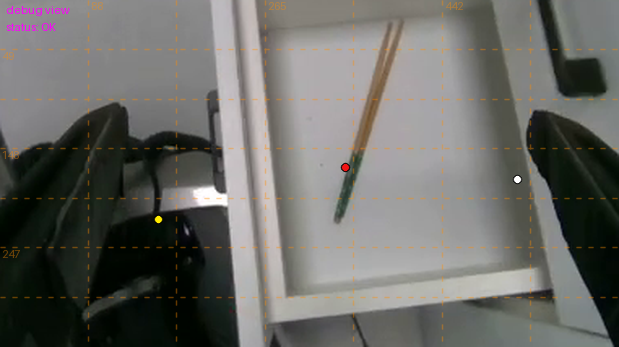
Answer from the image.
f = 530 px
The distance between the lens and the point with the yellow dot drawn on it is 74.7 centimeters.
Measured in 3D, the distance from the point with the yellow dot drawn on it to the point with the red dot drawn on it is 30.8 centimeters.
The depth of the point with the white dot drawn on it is 57.6 centimeters.
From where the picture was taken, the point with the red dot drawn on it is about 58.3 centimeters away.
